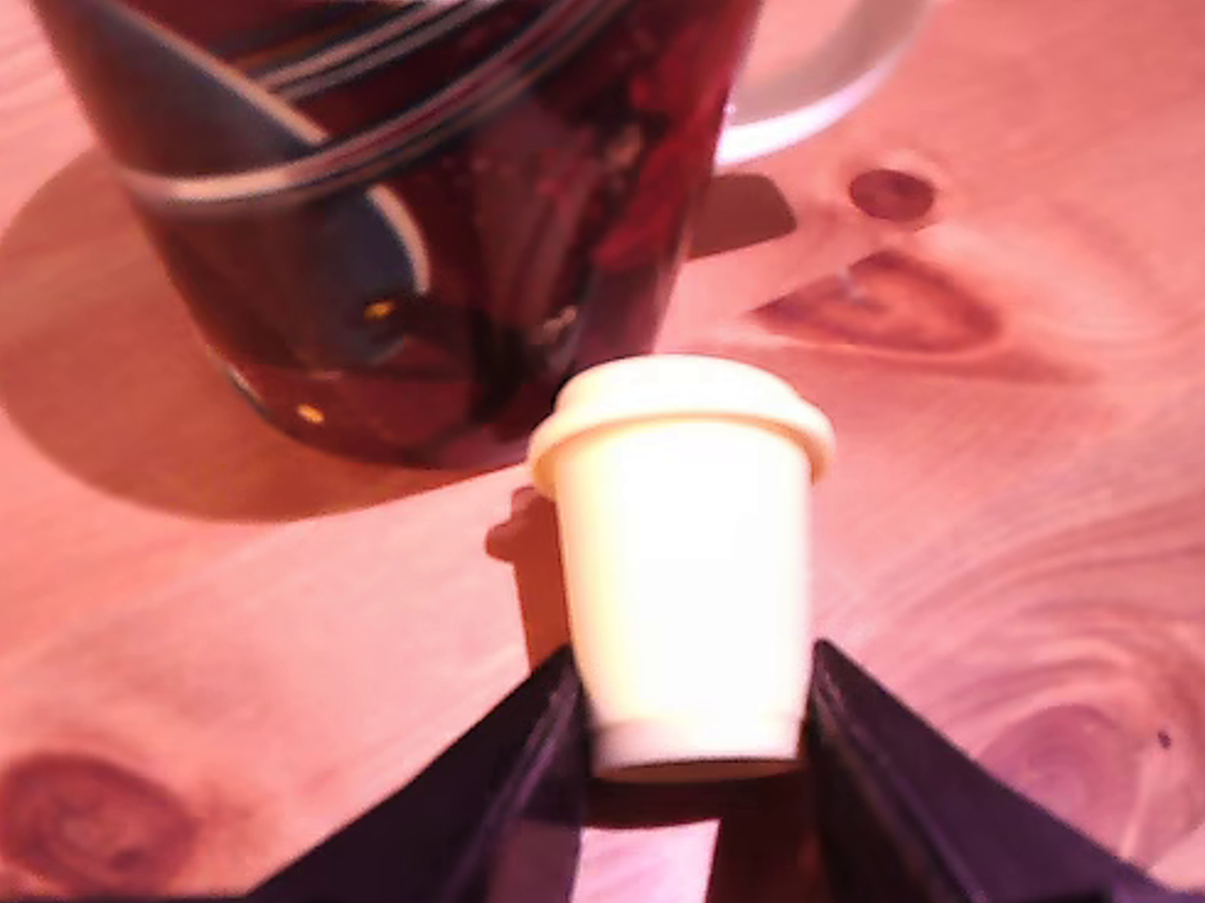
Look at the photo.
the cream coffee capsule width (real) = 3 centimeters.
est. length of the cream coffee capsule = 4 centimeters.
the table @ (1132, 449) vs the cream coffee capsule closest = The cream coffee capsule.
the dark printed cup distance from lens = 10 centimeters.
